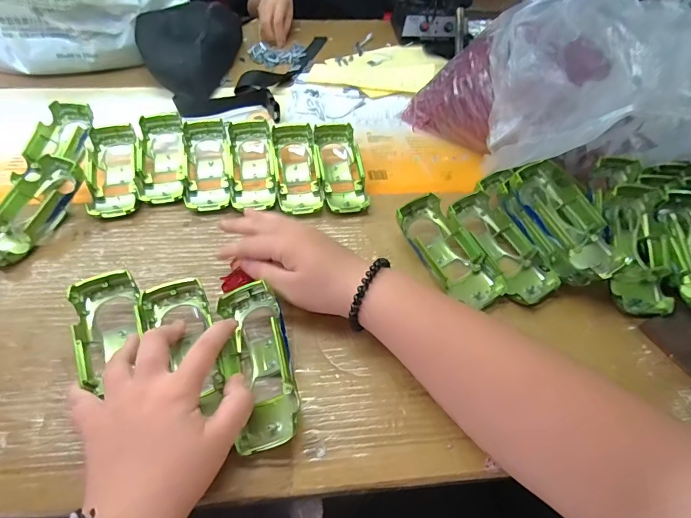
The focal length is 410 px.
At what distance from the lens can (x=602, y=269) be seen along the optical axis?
0.388 m

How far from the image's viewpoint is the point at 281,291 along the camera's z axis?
1.168ft

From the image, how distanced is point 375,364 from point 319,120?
0.394 meters

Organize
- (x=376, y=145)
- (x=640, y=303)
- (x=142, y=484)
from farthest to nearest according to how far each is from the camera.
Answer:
(x=376, y=145), (x=640, y=303), (x=142, y=484)

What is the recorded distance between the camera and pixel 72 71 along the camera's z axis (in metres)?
0.652

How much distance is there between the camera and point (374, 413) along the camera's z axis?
329 mm

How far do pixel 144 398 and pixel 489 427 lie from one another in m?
0.243

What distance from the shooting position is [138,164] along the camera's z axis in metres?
0.478

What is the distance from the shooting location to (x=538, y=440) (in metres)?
0.267

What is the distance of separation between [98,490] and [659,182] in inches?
23.67

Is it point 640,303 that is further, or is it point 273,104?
point 273,104

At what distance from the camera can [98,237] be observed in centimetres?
44.1

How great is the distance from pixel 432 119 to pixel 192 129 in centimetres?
32.6

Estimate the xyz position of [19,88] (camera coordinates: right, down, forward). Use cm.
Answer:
(-50.7, -26.6, 63.0)

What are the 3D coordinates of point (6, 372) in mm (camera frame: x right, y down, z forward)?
(-285, 95, 341)

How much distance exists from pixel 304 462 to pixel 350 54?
2.299 ft

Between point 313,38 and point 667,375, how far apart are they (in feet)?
2.549

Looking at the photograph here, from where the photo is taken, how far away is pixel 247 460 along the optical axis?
0.307m

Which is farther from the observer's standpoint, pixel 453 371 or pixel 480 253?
pixel 480 253

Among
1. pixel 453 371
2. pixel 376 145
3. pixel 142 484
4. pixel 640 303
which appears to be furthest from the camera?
pixel 376 145

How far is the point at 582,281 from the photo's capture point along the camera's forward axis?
395mm

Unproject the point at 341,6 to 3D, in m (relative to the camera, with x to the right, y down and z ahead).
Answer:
(-0.010, -0.668, 1.073)

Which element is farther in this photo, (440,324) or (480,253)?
(480,253)
